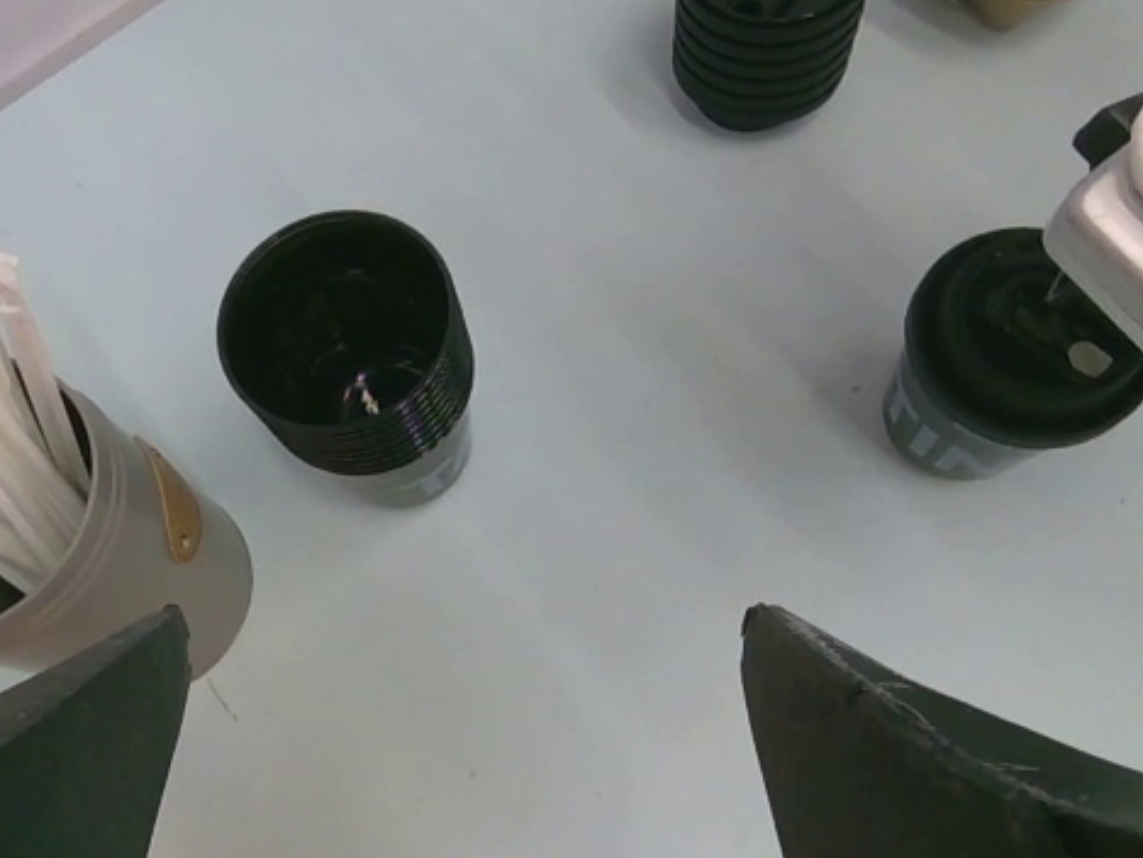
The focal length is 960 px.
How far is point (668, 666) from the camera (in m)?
0.431
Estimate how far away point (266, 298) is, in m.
0.370
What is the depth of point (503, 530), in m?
0.458
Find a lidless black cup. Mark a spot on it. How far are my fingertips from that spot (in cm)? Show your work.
Where the fingertips would meet: pixel (459, 628), depth: about 14.9 cm
Lidless black cup: pixel (347, 349), depth: about 41.9 cm
Forward = object depth - fingertip depth = 41.9 - 14.9 = 27.0 cm
Right of the fingertips: about -5.3 cm
Down from the fingertips: about -9.0 cm
Total distance = sqrt(forward^2 + right^2 + down^2) = sqrt(27.0^2 + (-5.3)^2 + (-9.0)^2) = 28.9 cm
